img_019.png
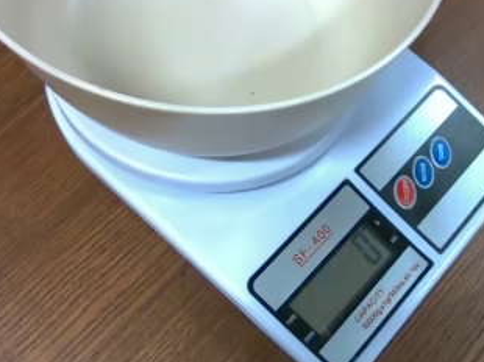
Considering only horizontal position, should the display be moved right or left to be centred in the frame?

Left

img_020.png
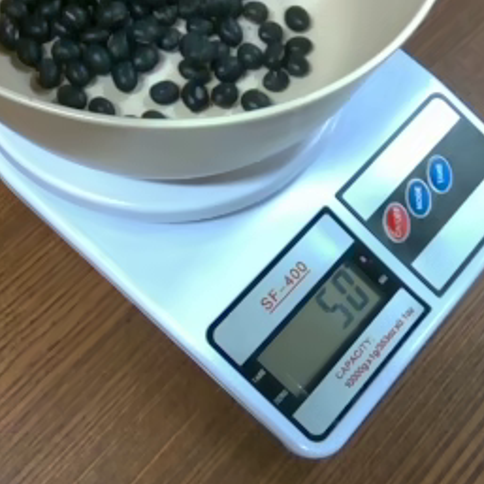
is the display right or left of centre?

Right

